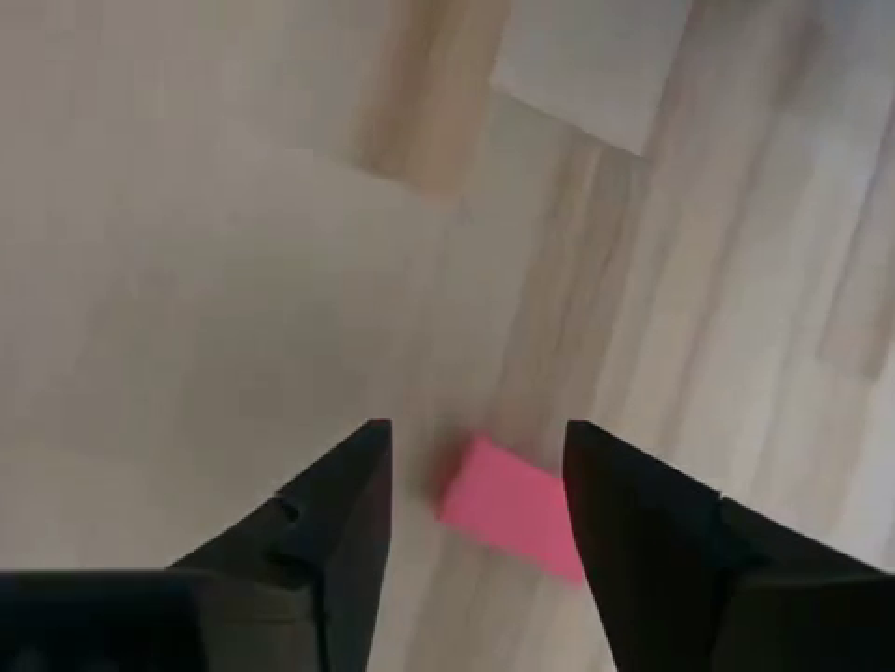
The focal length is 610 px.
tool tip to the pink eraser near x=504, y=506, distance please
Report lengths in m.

0.032 meters

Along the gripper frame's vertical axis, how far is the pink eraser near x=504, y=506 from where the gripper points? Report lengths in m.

0.026 meters down

